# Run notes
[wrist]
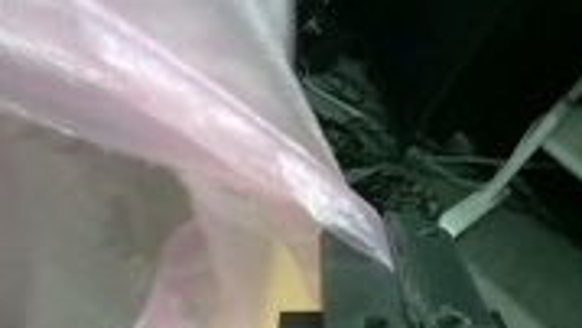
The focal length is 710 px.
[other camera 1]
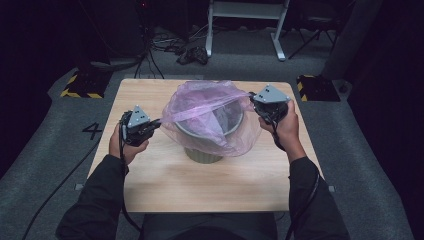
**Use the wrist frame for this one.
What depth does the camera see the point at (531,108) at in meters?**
approximately 1.91 m

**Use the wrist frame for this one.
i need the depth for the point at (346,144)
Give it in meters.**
approximately 1.86 m

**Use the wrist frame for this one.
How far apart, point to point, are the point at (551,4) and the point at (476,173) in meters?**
approximately 0.52 m

